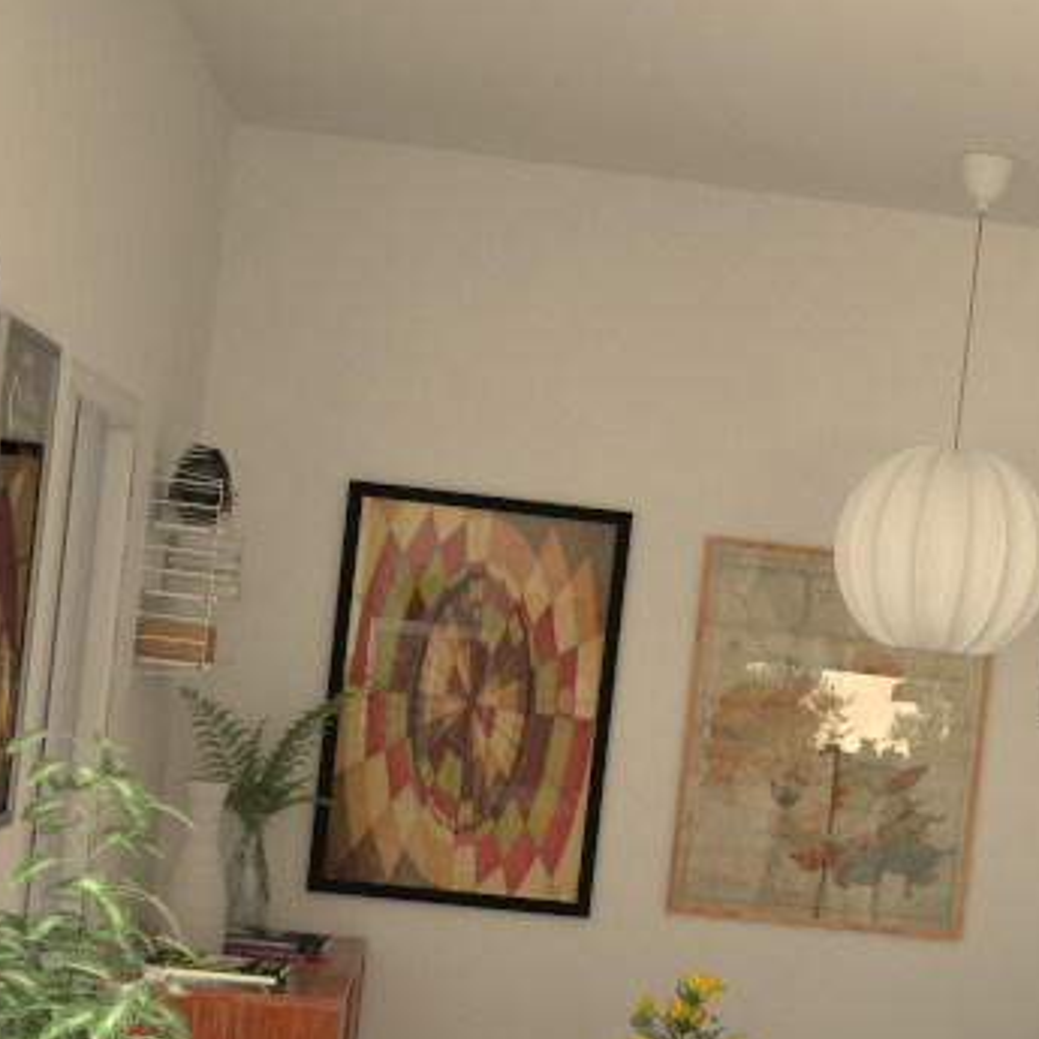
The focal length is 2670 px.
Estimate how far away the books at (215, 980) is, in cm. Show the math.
Endpoints: (148, 980), (284, 980)
True size ≈ 31.6 cm
Apparent size = 284 - 148 = 136 px
Distance from the camera = focal length × true size / apparent size = 2670 × 31.6 / 136 = 620.4 cm
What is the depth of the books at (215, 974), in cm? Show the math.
Endpoints: (146, 976), (286, 976)
True size ≈ 32.5 cm
Apparent size = 286 - 146 = 140 px
Distance from the camera = focal length × true size / apparent size = 2670 × 32.5 / 140 = 619.8 cm
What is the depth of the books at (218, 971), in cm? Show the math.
Endpoints: (145, 969), (289, 975)
True size ≈ 33.5 cm
Apparent size = √((289 - 145)² + (975 - 969)²) = 144 px
Distance from the camera = focal length × true size / apparent size = 2670 × 33.5 / 144 = 621.1 cm
